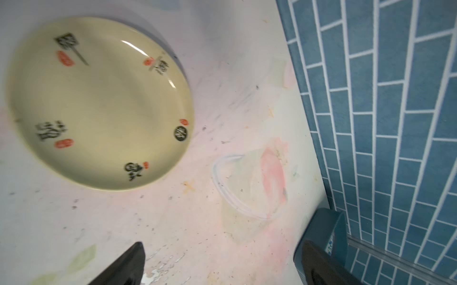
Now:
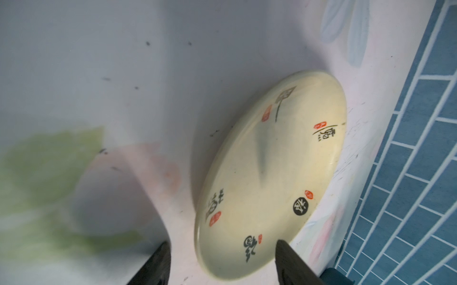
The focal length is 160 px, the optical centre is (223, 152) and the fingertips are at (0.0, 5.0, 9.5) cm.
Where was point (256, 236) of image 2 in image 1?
[140, 163]
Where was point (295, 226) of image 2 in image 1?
[181, 149]
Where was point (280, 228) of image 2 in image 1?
[166, 154]
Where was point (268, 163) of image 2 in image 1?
[116, 101]
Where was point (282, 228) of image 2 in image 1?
[169, 154]
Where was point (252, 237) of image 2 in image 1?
[134, 164]
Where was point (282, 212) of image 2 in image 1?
[163, 142]
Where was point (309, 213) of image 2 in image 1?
[189, 136]
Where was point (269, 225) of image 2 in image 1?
[152, 153]
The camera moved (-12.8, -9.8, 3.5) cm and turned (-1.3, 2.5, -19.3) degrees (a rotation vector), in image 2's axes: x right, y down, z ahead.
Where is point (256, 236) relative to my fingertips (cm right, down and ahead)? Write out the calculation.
Match in image 1: (140, 163)
Lens distortion: small
With the camera's turn undone = (140, 163) rotated by (1.3, -2.5, 19.3) degrees = (133, 130)
Shift in x = 133 - 256 = -123 px
Pixels from centre = 133 - 223 = -90 px
Depth = (focal length * move right - pixels from centre * move ahead) / shift = (160 * (-12.8) - (-90) * 3.5) / (-123) = (-2048 - (-315)) / (-123) = -1733 / (-123) = 14.1 cm
Right of the camera ~ 2.9 cm
Down from the camera ~ 6.9 cm
Offset = (right, down, depth) - fingertips = (2.9, 6.9, 14.1) - (0.0, 5.0, 9.5) = (2.9, 1.9, 4.6) cm
Between the fingers? no
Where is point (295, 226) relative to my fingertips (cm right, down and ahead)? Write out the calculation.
Match in image 1: (181, 149)
Lens distortion: small
With the camera's turn undone = (181, 149) rotated by (1.3, -2.5, 19.3) degrees = (178, 130)
Shift in x = 178 - 295 = -117 px
Pixels from centre = 178 - 223 = -45 px
Depth = (focal length * move right - pixels from centre * move ahead) / shift = (160 * (-12.8) - (-45) * 3.5) / (-117) = (-2048 - (-157.5)) / (-117) = -1890.5 / (-117) = 16.2 cm
Right of the camera ~ 7.4 cm
Down from the camera ~ 7.0 cm
Offset = (right, down, depth) - fingertips = (7.4, 7.0, 16.2) - (0.0, 5.0, 9.5) = (7.4, 2.0, 6.7) cm
Between the fingers? no
